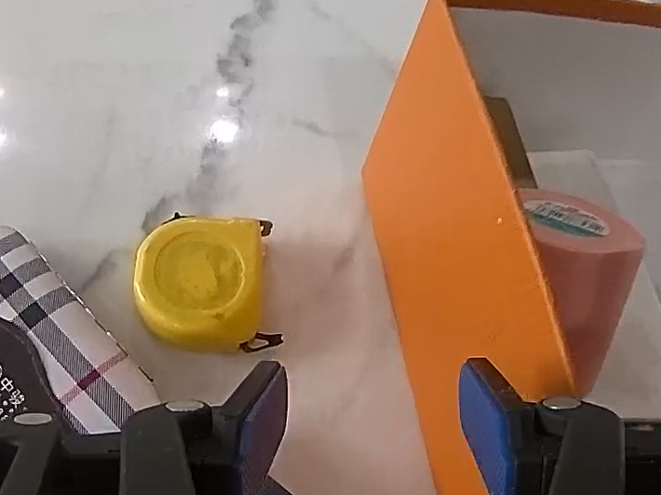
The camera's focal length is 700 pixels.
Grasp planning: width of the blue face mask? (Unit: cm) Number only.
Not found
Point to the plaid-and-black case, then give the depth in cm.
column 27, row 324, 23.0 cm
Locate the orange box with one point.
column 446, row 231
